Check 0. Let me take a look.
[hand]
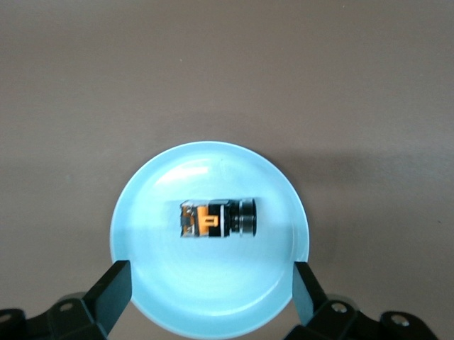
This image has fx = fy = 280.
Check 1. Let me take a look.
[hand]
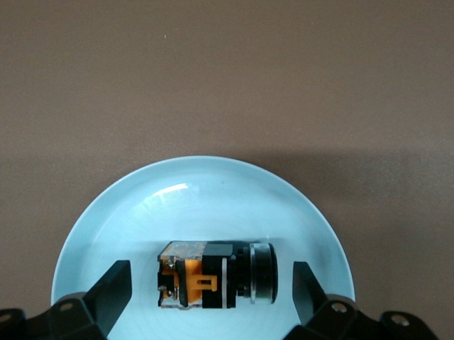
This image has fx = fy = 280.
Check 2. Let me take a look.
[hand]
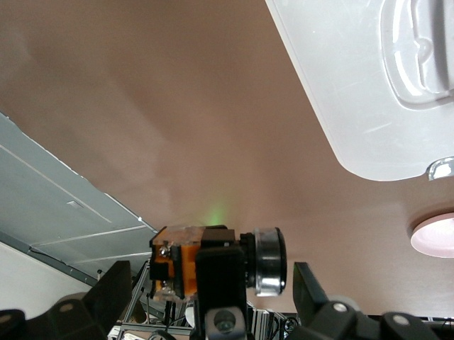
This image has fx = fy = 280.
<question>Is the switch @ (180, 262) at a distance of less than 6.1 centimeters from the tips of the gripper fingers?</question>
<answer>Yes</answer>
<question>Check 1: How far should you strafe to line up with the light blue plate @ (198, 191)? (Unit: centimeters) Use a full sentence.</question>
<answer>Taken left-right from the claw, the light blue plate @ (198, 191) is located 0.9 centimeters left.</answer>
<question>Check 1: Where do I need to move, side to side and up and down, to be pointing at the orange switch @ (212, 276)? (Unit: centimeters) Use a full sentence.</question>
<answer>Before approaching the orange switch @ (212, 276), the arm must first move 0.1 centimeters right and 0.7 centimeters up.</answer>
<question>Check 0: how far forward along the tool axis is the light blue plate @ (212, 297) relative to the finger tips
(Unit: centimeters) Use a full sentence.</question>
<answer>The gripper's remaining advance to be level with the light blue plate @ (212, 297) is 9.8 centimeters.</answer>
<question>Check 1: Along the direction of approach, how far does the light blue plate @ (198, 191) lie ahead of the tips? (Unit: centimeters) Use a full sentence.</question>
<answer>Depth-wise, along the approach, the light blue plate @ (198, 191) lies in front of the fingers by 1.6 centimeters.</answer>
